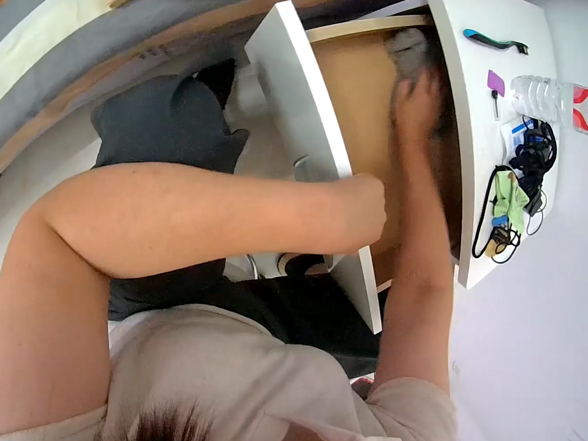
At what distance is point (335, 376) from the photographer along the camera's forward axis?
22.5 cm

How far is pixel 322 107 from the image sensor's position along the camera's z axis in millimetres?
236

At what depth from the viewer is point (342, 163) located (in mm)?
262

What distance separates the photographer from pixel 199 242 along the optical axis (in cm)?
16.8

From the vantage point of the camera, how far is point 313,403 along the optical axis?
7.56 inches

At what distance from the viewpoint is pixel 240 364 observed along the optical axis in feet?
0.66

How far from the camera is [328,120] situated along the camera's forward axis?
24.3 centimetres

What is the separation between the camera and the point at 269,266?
0.85 m
